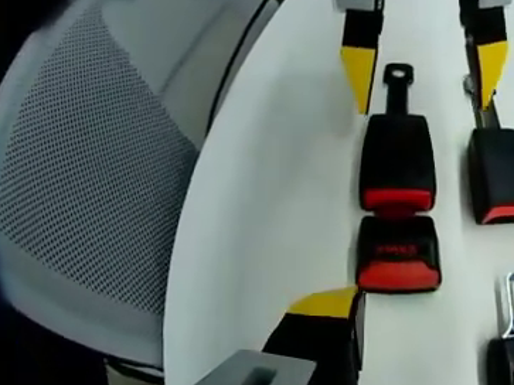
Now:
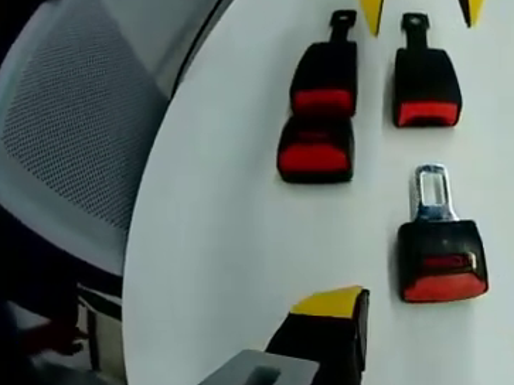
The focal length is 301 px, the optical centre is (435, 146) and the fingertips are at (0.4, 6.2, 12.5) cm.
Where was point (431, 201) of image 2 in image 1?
out of view
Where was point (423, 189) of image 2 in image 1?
[512, 300]
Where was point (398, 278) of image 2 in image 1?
[487, 383]
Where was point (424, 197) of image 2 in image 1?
[511, 304]
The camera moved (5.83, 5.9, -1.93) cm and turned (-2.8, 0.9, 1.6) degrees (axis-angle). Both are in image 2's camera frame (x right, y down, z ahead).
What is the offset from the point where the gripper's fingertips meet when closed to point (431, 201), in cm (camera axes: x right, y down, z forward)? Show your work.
Match in image 1: out of view, so can't triangulate
Depth ≈ 19.9 cm
Right of the camera = (x - centre x) × depth / focal length = (431 - 435) × 19.9 / 301 = -0.3 cm
Down from the camera = (y - centre y) × depth / focal length = (201 - 146) × 19.9 / 301 = 3.6 cm
From the fingertips = (right, down, depth) - fingertips = (-0.3, 3.6, 19.9) - (0.4, 6.2, 12.5) = (-0.7, -2.6, 7.4) cm
Between the fingers? no
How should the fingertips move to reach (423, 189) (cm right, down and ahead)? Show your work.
Match in image 1: (512, 300)
Lens distortion: too large to triangulate
Depth ≈ 20.3 cm
Right of the camera = (x - centre x) × depth / focal length = (423 - 435) × 20.3 / 301 = -0.8 cm
Down from the camera = (y - centre y) × depth / focal length = (189 - 146) × 20.3 / 301 = 2.9 cm
From the fingertips = (right, down, depth) - fingertips = (-0.8, 2.9, 20.3) - (0.4, 6.2, 12.5) = (-1.2, -3.3, 7.8) cm
Between the fingers? no
